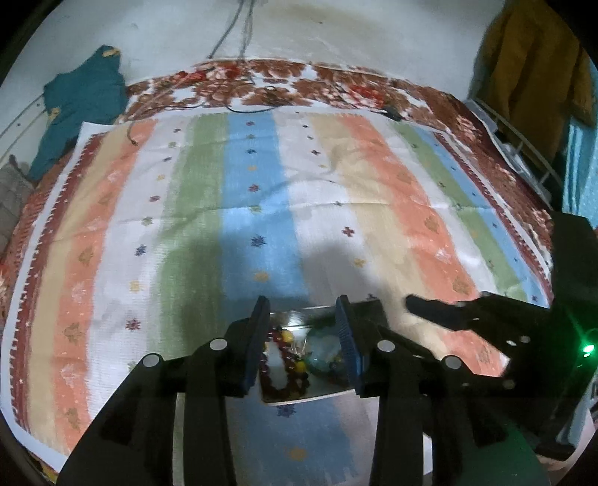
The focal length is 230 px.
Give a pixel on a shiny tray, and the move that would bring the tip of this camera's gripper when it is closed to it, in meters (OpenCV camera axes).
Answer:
(317, 396), offset (0.014, 0.101, 0.046)

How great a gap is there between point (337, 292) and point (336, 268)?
0.120 feet

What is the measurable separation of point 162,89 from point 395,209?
87.0 centimetres

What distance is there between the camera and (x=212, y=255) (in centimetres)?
31.0

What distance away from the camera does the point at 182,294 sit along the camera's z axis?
267mm

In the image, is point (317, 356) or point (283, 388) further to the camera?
point (317, 356)

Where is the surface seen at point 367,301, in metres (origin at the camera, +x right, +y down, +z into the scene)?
(0.070, 0.059, 0.237)

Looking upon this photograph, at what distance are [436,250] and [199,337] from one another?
413 millimetres

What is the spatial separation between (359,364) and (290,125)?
1.928 ft

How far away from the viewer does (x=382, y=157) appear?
0.515m

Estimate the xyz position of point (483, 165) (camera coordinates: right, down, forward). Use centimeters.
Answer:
(72.8, -33.0, 67.5)

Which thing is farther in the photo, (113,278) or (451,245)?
(451,245)

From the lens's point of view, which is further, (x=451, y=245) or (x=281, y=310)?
(x=451, y=245)

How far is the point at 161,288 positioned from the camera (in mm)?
266

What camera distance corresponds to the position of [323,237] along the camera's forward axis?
1.163 feet

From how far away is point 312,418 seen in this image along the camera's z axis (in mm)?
208

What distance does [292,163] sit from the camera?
1.468 ft

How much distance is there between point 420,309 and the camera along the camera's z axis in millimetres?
161

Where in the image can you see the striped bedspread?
[261,187]
